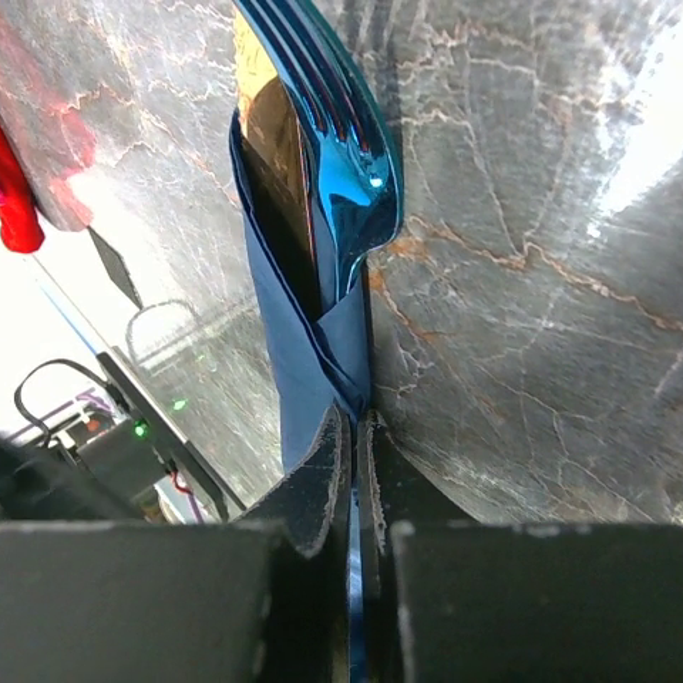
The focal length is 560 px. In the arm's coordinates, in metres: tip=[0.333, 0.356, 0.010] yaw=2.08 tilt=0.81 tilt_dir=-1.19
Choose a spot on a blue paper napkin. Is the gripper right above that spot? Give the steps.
Blue paper napkin: pixel (286, 363)
Spot straight below the gripper: (369, 412)
Gap right in the image: about -0.021 m
Gap up in the image: about 0.011 m
Image right, in the arm's axes = (cos(yaw), sin(yaw)) = (cos(2.08), sin(2.08)) = (-0.487, 0.873)
Image up, in the arm's axes = (-sin(yaw), cos(yaw)) = (-0.873, -0.487)
Move = gap right * image right + gap up * image up = -0.021 * (-0.487, 0.873) + 0.011 * (-0.873, -0.487) = (0.001, -0.024) m
Goal = tip + move = (0.333, 0.356) + (0.001, -0.024) = (0.334, 0.332) m
Length of the move = sqrt(0.001^2 + (-0.024)^2) = 0.024 m
Lined up (within 0.02 m)? 0.024 >= 0.02, so no
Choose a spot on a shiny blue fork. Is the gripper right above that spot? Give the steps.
Shiny blue fork: pixel (340, 157)
Spot straight below the gripper: (369, 412)
Gap right in the image: about 0.001 m
Gap up in the image: about 0.076 m
Image right, in the arm's axes = (cos(yaw), sin(yaw)) = (cos(2.08), sin(2.08)) = (-0.487, 0.873)
Image up, in the arm's axes = (-sin(yaw), cos(yaw)) = (-0.873, -0.487)
Move = gap right * image right + gap up * image up = 0.001 * (-0.487, 0.873) + 0.076 * (-0.873, -0.487) = (-0.067, -0.036) m
Goal = tip + move = (0.333, 0.356) + (-0.067, -0.036) = (0.266, 0.320) m
Length of the move = sqrt((-0.067)^2 + (-0.036)^2) = 0.076 m
Lined up (within 0.02 m)? 0.076 >= 0.02, so no
